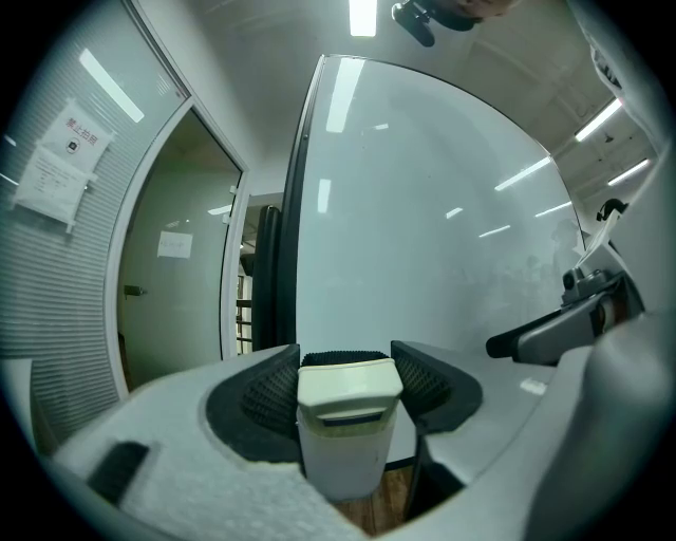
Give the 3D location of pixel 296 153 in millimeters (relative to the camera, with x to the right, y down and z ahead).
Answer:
(-55, -142, 167)

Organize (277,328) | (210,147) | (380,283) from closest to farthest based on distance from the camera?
(277,328)
(380,283)
(210,147)

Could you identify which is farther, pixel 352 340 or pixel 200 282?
pixel 200 282

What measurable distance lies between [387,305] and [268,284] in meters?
0.11

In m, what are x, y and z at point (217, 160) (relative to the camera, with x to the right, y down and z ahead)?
(-1.081, -0.958, 1.023)

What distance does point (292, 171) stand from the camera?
6.39 inches

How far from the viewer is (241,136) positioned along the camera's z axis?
3.798 ft

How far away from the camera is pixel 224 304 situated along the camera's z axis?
1.24 metres

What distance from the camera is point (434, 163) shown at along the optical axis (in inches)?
7.37

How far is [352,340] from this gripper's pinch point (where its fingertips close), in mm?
38

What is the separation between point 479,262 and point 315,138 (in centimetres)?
27.1

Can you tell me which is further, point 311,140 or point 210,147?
point 210,147

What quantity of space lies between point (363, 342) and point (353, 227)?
11.6 cm

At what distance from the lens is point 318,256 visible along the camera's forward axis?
154 mm

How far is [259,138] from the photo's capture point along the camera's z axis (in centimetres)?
142.2

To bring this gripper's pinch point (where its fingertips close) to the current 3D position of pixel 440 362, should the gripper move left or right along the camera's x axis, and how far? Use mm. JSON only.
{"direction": "right", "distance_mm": 35}

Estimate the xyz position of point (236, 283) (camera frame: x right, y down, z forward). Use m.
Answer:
(-0.993, 0.137, 1.354)

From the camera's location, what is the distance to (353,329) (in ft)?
0.48

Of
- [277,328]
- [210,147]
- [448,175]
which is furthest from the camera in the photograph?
[210,147]

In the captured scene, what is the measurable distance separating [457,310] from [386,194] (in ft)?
0.52

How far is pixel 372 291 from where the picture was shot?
154 mm

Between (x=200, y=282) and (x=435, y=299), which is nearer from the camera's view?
(x=435, y=299)

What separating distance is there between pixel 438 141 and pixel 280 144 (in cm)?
212.3

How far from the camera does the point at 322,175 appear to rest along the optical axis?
0.17 meters

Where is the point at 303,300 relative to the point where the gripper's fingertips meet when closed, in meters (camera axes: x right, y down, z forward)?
(-0.043, -0.024, 0.036)

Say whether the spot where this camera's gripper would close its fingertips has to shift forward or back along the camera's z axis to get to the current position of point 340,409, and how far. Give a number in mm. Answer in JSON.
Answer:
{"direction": "back", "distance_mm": 53}

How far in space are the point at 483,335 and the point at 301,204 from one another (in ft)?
0.90
